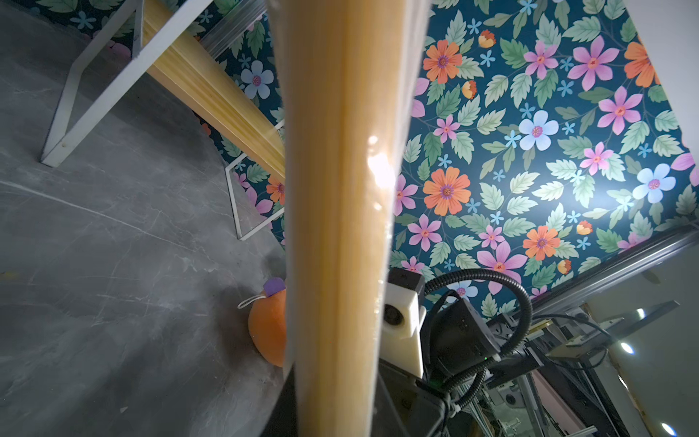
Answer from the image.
- the surface at (416, 262) range from camera: 69.5 centimetres
- range to the surface at (570, 178): 60.5 centimetres
- farther from viewpoint the surface at (194, 234) vs the surface at (166, 359): the surface at (194, 234)
- distance camera to the surface at (98, 333): 22.7 centimetres
- distance from camera to the surface at (521, 264): 65.9 centimetres
- the surface at (261, 45) depth estimate: 62.7 centimetres
- point-to-point distance the surface at (416, 262)–the surface at (194, 234): 55.4 centimetres
